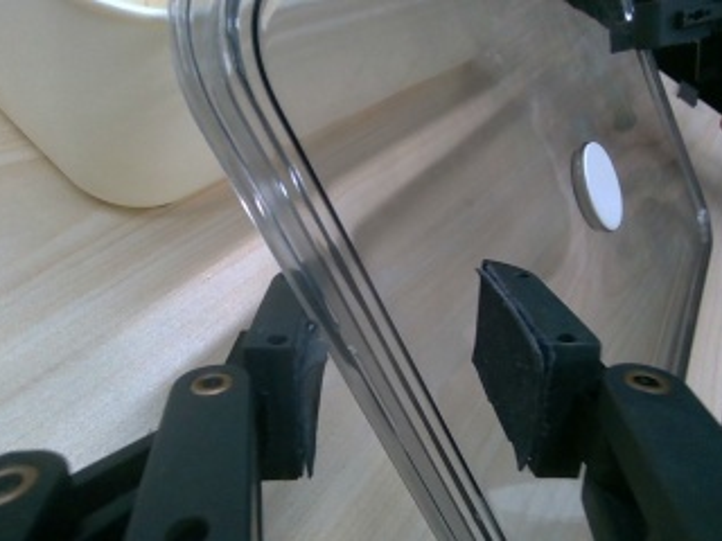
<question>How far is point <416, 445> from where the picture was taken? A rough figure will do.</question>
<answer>Point <416, 445> sits about 9 centimeters away.</answer>
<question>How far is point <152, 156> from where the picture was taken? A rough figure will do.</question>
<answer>Point <152, 156> sits about 15 centimeters away.</answer>
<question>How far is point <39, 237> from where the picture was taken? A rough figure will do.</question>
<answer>Point <39, 237> sits about 15 centimeters away.</answer>
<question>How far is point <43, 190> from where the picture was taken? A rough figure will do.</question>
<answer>Point <43, 190> sits about 16 centimeters away.</answer>
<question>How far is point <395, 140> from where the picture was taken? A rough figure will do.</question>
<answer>Point <395, 140> sits about 23 centimeters away.</answer>
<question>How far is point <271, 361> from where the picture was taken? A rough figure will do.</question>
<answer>Point <271, 361> sits about 7 centimeters away.</answer>
